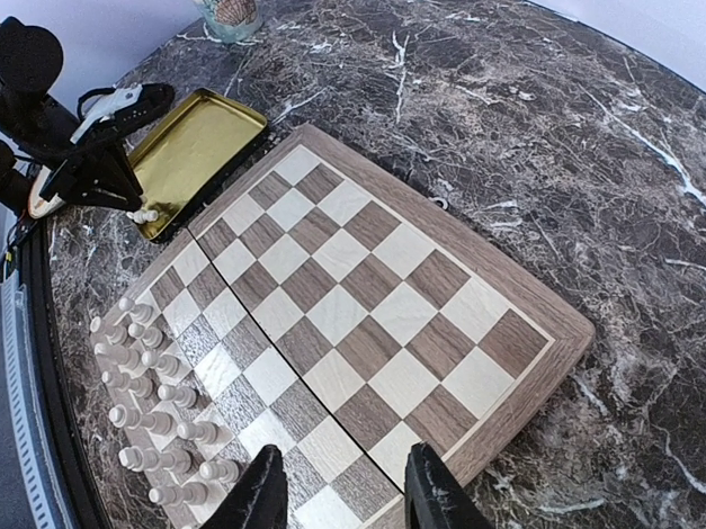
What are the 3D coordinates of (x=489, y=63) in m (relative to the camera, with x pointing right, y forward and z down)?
(0.142, 0.346, -0.207)

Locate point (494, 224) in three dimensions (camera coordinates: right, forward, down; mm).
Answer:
(104, 268, -29)

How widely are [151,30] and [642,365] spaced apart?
3.002 feet

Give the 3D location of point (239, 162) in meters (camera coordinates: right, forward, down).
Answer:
(-0.113, 0.364, -0.102)

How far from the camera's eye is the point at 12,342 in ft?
1.198

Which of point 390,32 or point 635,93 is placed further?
point 390,32

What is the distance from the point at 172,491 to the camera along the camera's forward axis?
0.185 m

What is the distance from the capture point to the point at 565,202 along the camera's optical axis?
25.9 cm

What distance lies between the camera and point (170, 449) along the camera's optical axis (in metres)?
0.216

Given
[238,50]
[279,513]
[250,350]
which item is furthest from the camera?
[238,50]

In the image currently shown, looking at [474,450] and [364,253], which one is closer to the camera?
[474,450]

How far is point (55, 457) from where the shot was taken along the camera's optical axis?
27.6 centimetres

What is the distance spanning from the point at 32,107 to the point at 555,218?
43.2 centimetres

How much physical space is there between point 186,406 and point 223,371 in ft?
0.122

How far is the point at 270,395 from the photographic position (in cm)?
22.9

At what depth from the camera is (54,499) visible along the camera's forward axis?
25.2cm

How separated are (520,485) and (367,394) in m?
0.110

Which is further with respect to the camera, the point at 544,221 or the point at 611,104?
the point at 611,104

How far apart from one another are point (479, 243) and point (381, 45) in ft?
0.977

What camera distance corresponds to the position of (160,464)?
0.196 m

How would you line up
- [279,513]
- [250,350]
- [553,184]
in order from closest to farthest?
[279,513] < [250,350] < [553,184]

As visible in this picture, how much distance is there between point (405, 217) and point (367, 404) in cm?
12.5

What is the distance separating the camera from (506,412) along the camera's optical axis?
18.9 cm
